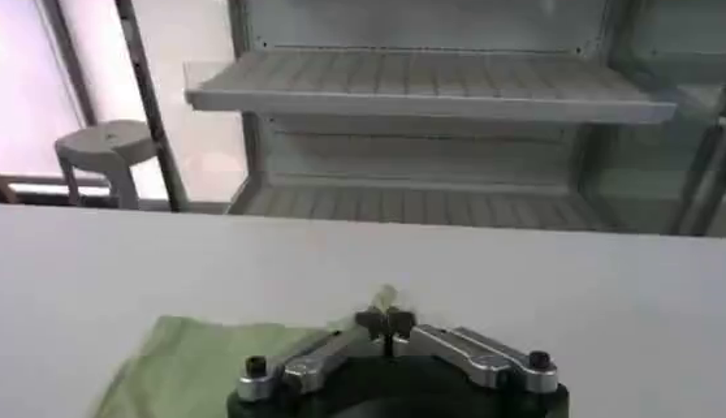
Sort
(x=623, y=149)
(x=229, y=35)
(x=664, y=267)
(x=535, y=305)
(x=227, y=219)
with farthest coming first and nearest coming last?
(x=229, y=35) → (x=623, y=149) → (x=227, y=219) → (x=664, y=267) → (x=535, y=305)

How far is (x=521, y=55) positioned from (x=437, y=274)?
96.3 cm

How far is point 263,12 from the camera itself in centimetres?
109.9

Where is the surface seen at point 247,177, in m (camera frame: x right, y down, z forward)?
(-0.317, -0.085, 1.204)

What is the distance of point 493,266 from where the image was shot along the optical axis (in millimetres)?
264

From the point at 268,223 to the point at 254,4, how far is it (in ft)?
3.139

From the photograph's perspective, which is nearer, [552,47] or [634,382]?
[634,382]

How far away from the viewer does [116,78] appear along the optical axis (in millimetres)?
1474

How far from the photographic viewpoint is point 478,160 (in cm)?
119.6

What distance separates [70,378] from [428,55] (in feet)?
3.361

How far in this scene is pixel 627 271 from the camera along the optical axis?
0.258 meters

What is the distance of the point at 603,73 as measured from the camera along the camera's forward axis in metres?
0.934

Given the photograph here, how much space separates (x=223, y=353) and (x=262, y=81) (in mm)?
771

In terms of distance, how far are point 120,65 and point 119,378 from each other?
5.033 feet

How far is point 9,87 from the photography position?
1.568 metres

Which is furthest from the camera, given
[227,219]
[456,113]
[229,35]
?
[229,35]

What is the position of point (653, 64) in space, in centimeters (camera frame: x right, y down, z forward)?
(60.0, -29.7, 87.9)

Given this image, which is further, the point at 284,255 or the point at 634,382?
the point at 284,255

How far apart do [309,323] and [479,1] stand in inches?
40.12

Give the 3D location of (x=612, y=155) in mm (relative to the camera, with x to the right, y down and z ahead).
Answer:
(628, -134, 1071)

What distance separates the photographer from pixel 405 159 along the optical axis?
1.220 metres

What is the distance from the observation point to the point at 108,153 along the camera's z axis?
123.1 centimetres

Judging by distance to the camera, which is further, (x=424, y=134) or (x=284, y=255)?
(x=424, y=134)
